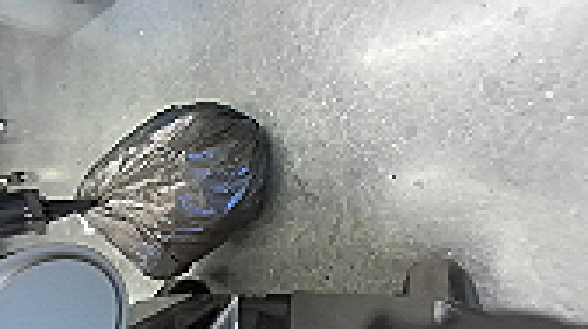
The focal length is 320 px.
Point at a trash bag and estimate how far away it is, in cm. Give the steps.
Position in the image: (187, 194)
Edges: (109, 241), (253, 123)
Size in pixels = sqrt((253 - 109)^2 + (241 - 123)^2) = 186 px
Real size: about 31.9 cm
Depth = focal length * real size / size in pixels = 320 * 31.9 / 186 = 54.9 cm
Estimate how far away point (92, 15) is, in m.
1.066
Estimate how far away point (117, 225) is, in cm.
53.7
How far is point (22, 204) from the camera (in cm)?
47.6
